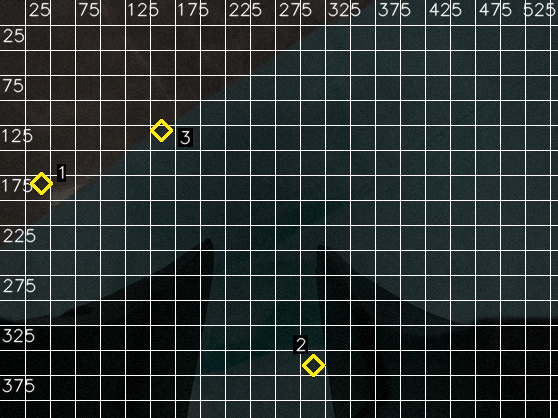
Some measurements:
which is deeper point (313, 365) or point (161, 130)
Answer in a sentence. Point (313, 365) is farther.
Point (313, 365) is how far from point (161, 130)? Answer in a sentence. They're about 7.2 in apart.
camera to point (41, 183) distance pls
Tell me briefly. 7.4 in from the camera.
